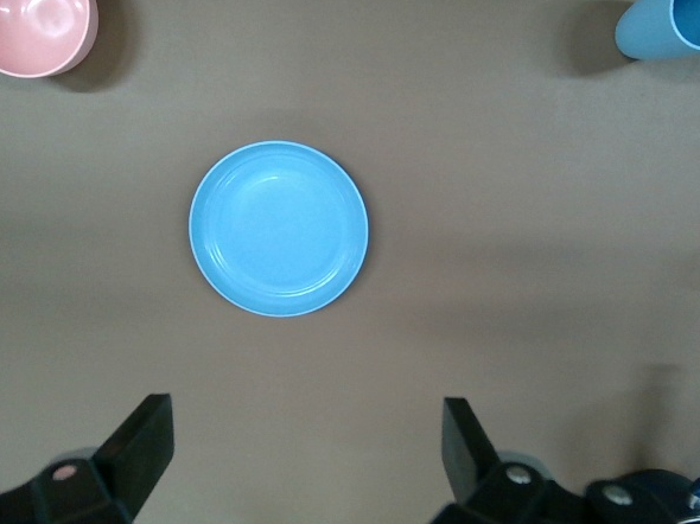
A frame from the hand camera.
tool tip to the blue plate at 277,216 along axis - 36.8 cm.
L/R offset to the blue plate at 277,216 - Left 6.0 cm.
